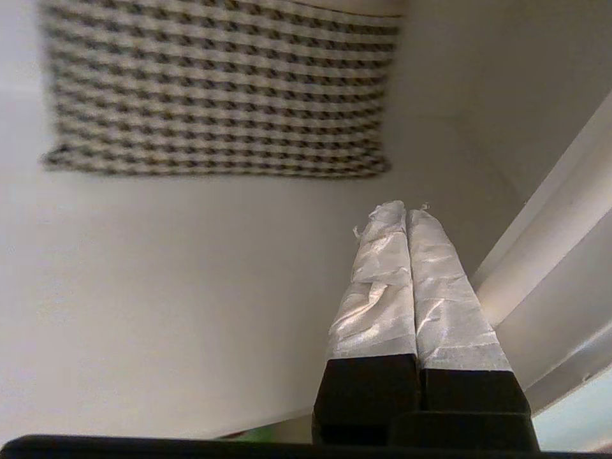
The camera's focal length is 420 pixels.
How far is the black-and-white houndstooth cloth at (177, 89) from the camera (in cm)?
56.6
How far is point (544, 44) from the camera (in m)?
0.68
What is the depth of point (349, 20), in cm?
57.4
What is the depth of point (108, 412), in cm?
35.2
